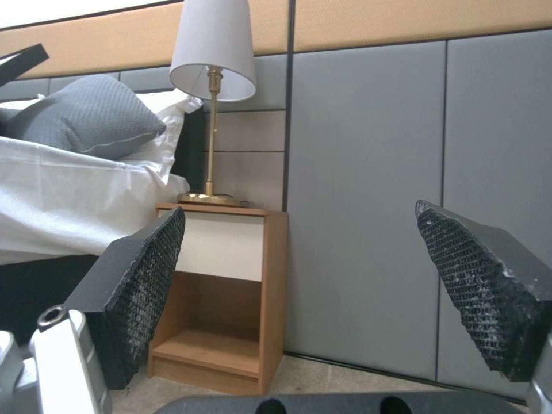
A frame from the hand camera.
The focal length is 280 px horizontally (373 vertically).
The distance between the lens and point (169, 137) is 105.3 centimeters.
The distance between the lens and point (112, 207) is 80.5 centimeters.
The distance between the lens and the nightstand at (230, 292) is 114.8 centimeters.
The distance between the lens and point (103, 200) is 77.9 centimeters.
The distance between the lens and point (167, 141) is 104.6 centimeters.
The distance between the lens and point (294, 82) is 108.2 centimeters.
